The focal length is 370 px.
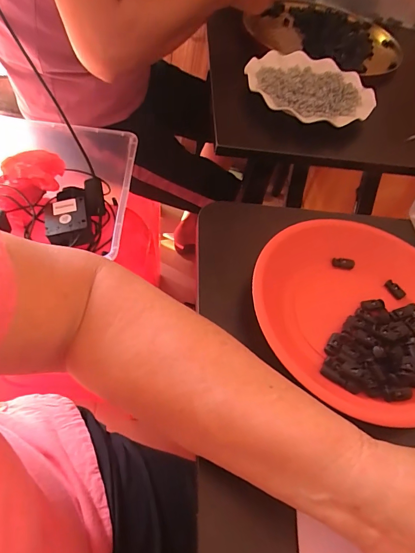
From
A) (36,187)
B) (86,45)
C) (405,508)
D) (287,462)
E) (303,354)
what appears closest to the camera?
(405,508)

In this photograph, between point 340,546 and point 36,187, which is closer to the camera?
point 340,546

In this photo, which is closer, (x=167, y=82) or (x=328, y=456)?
(x=328, y=456)

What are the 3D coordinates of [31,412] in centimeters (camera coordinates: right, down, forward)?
(-18.5, 14.3, 38.7)

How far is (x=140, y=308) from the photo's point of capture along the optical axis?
0.252 m

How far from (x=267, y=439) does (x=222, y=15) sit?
0.654 metres

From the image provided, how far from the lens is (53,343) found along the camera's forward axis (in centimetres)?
23.9

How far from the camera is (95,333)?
244mm

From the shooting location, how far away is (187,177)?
1163 millimetres

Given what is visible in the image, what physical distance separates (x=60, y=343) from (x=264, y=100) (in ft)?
1.351

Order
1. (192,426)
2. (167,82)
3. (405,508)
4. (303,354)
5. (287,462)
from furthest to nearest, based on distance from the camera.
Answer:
(167,82), (303,354), (192,426), (287,462), (405,508)

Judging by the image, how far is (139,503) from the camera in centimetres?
33.3

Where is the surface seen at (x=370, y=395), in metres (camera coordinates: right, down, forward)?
(0.126, 0.092, 0.285)

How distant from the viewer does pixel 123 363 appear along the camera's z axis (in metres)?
0.235

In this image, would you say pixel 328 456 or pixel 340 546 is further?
pixel 340 546

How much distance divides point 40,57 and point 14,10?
0.227ft

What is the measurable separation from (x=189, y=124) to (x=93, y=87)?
41.1cm

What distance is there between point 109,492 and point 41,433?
9.0cm

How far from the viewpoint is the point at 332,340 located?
1.023 feet

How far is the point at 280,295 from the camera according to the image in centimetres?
32.9

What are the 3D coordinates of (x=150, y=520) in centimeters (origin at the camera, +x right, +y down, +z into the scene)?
(-5.0, 21.7, 32.7)

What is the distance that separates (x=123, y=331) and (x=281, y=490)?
0.133 metres

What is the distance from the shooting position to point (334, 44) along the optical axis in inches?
24.73
